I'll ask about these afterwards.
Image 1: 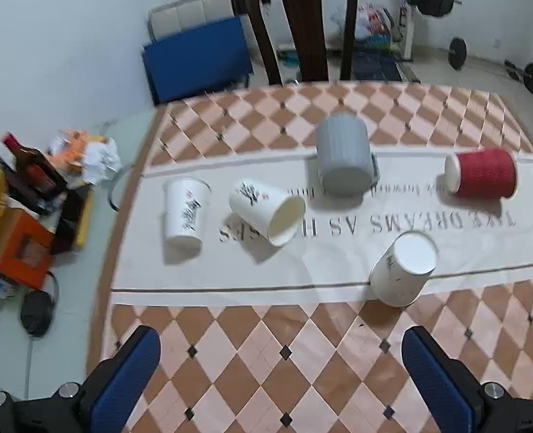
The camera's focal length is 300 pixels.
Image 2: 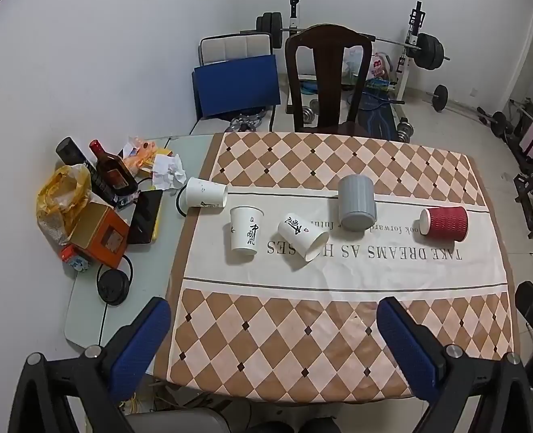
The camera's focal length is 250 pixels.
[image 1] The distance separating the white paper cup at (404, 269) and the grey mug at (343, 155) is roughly 18.9 centimetres.
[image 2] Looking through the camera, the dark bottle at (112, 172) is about 58.0 centimetres away.
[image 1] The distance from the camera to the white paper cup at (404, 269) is 29.5 centimetres.
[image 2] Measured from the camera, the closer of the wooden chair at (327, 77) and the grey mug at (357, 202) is the grey mug.
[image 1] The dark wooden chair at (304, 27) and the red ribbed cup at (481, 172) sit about 88.5 centimetres from each other.
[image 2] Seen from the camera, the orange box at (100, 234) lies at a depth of 47.0 centimetres.
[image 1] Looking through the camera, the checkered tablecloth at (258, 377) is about 33.5 centimetres away.
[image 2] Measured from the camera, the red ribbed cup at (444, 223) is 46.7 centimetres away.
